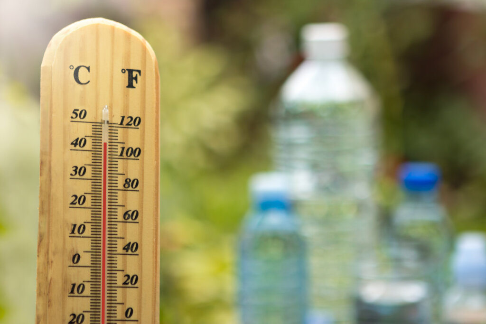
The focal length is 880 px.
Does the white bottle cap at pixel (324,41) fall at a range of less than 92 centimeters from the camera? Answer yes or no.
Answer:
yes
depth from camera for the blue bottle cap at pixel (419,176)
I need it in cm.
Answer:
58.2 centimeters
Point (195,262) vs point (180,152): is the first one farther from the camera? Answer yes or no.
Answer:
no
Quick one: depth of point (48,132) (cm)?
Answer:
37.4 centimeters
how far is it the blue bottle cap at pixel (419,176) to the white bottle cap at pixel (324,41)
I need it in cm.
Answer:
13.4 centimeters
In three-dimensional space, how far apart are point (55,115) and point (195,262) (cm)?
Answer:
33.8 centimeters
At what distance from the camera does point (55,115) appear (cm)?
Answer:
37.5 centimeters
